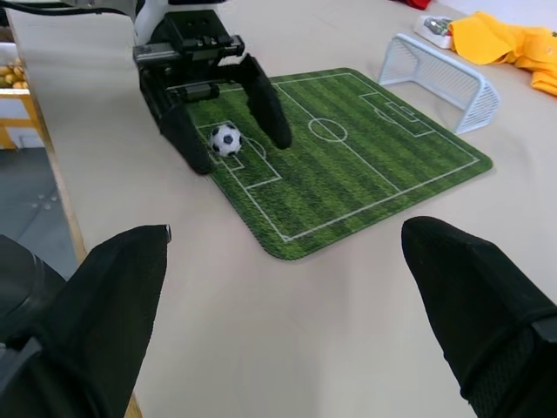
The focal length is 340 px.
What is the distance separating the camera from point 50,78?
12.06 inches

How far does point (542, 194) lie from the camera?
0.287 metres

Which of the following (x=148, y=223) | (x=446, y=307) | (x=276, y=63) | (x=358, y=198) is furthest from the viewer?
(x=276, y=63)

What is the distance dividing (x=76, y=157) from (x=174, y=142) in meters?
0.071

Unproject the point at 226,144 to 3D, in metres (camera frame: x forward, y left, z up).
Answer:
(0.248, 0.033, 0.045)

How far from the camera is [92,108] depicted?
0.282 metres

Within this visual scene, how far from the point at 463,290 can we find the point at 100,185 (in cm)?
21.5

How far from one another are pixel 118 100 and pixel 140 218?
0.467 feet

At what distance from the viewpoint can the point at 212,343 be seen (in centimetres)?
16.0

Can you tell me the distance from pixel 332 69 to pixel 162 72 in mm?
232

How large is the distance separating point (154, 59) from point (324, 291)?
0.186 metres

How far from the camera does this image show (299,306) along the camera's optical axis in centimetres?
18.0

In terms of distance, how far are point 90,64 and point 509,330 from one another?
38.5 cm

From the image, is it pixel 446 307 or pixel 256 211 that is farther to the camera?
pixel 256 211

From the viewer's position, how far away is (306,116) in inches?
12.58

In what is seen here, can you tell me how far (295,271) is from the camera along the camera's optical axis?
0.641 feet

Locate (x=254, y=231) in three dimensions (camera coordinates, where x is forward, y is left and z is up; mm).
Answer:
(210, 11, -14)

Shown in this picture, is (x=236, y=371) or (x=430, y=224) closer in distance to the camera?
(x=430, y=224)

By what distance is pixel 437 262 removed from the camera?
83 mm

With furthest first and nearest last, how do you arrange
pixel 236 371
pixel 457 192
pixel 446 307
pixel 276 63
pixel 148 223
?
pixel 276 63, pixel 457 192, pixel 148 223, pixel 236 371, pixel 446 307

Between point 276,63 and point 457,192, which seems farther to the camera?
point 276,63

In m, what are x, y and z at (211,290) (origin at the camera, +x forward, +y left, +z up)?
(0.180, 0.032, -0.043)

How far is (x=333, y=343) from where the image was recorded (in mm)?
168
